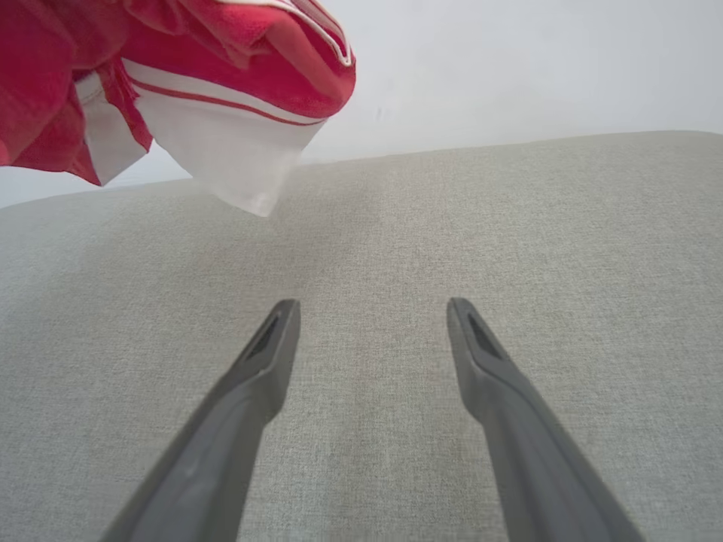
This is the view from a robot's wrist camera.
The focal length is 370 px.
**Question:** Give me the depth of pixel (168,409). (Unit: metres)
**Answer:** about 0.225 m

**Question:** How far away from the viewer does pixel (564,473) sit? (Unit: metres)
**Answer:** about 0.058 m

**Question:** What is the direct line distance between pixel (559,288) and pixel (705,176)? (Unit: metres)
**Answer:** about 0.216 m

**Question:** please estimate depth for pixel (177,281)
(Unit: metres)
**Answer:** about 0.301 m

